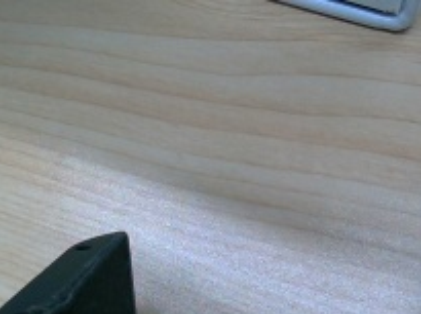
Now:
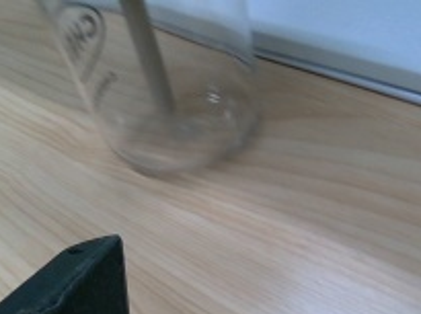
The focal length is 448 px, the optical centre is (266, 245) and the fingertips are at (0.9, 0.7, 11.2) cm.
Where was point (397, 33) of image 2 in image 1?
out of view
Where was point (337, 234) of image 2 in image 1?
[36, 135]
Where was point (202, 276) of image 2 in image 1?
out of view
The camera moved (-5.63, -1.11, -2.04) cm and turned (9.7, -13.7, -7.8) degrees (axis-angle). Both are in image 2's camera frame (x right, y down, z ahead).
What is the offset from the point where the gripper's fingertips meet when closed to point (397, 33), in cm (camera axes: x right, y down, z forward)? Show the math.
Same point in image 1: out of view, so can't triangulate
Estimated depth ≈ 21.5 cm
Right of the camera = (x − centre x) × depth / focal length = (397 − 266) × 21.5 / 448 = 6.3 cm
Down from the camera = (y − centre y) × depth / focal length = (33 − 245) × 21.5 / 448 = -10.2 cm
From the fingertips = (right, down, depth) − fingertips = (6.3, -10.2, 21.5) − (0.9, 0.7, 11.2) = (5.4, -10.9, 10.3) cm
Between the fingers? no
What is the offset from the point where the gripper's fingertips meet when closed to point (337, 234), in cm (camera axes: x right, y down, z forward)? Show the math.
Same point in image 1: (36, 135)
Lens distortion: small
Corrected for the turn = (36, 135) rotated by (-9.7, 13.7, 7.8) degrees = (173, 199)
Shift in x = 173 − 337 = -164 px
Pixels from centre = 173 − 266 = -93 px
Depth = (focal length × move right − pixels from centre × move ahead) / shift = (448 × (-5.63) − (-93) × (-2.04)) / (-164) = (-2522.24 − 189.72) / (-164) = -2711.96 / (-164) = 16.5 cm
Right of the camera = (x − centre x) × depth / focal length = (337 − 266) × 16.5 / 448 = 2.6 cm
Down from the camera = (y − centre y) × depth / focal length = (234 − 245) × 16.5 / 448 = -0.4 cm
From the fingertips = (right, down, depth) − fingertips = (2.6, -0.4, 16.5) − (0.9, 0.7, 11.2) = (1.7, -1.1, 5.3) cm
Between the fingers? no
